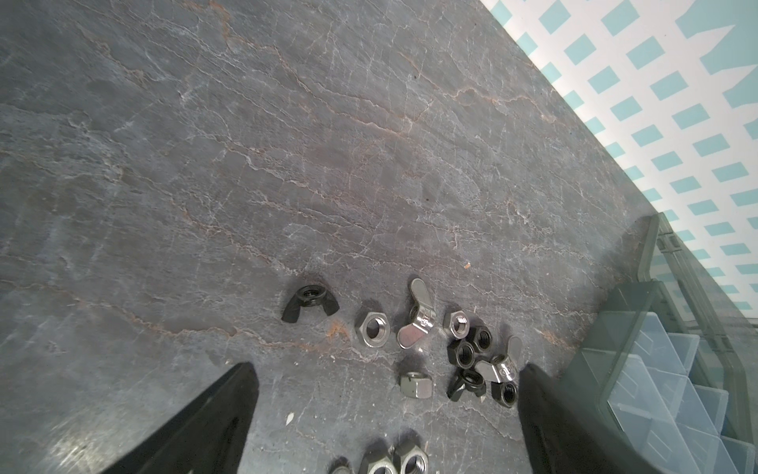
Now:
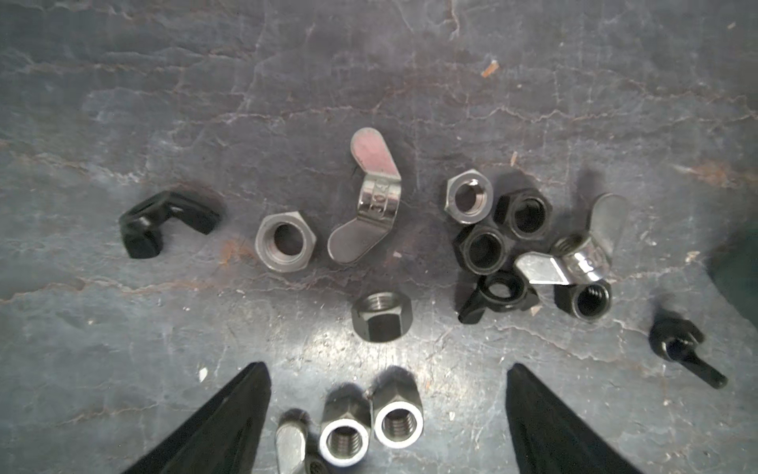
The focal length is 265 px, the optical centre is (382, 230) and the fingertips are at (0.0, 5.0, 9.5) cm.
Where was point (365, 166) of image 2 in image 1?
[418, 298]
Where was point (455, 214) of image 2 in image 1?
[453, 331]
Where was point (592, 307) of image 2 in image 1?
[510, 398]
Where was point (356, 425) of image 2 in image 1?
[390, 466]
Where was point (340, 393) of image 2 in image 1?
[374, 446]
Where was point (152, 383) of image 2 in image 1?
[251, 421]
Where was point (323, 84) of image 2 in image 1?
[401, 252]
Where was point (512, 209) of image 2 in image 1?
[477, 335]
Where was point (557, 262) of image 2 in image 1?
[494, 368]
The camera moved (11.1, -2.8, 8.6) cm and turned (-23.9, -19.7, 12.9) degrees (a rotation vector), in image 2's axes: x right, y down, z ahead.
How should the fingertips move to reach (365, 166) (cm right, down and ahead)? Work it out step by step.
In image 1: (418, 298)
Lens distortion: small
Without the rotation = (418, 298) rotated by (23.9, 19.7, -12.9) degrees = (522, 165)
Parallax in x = 522 − 365 = 157 px
Pixels from centre = 522 − 382 = 140 px
Depth = (focal length × move right − pixels from centre × move ahead) / parallax = (265 × 11.1 − 140 × 8.6) / 157 = (2941.5 − 1204) / 157 = 1737.5 / 157 = 11.1 cm
Right of the camera ≈ -0.7 cm
Down from the camera ≈ -2.5 cm
Offset = (right, down, depth) − fingertips = (-0.7, -2.5, 11.1) − (0.0, 5.0, 9.5) = (-0.7, -7.5, 1.6) cm
Is that point where the fingertips would close? no
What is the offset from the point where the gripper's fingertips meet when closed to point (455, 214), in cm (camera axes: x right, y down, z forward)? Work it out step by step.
In image 1: (453, 331)
Lens distortion: small
Without the rotation = (453, 331) rotated by (23.9, 19.7, -12.9) degrees = (569, 191)
Parallax in x = 569 − 455 = 114 px
Pixels from centre = 569 − 382 = 187 px
Depth = (focal length × move right − pixels from centre × move ahead) / parallax = (265 × 11.1 − 187 × 8.6) / 114 = (2941.5 − 1608.2) / 114 = 1333.3 / 114 = 11.7 cm
Right of the camera = (x − centre x) × depth / focal length = (455 − 382) × 11.7 / 265 = 3.2 cm
Down from the camera = (y − centre y) × depth / focal length = (214 − 230) × 11.7 / 265 = -0.7 cm
Offset = (right, down, depth) − fingertips = (3.2, -0.7, 11.7) − (0.0, 5.0, 9.5) = (3.2, -5.7, 2.2) cm
Is that point where the fingertips would close? no
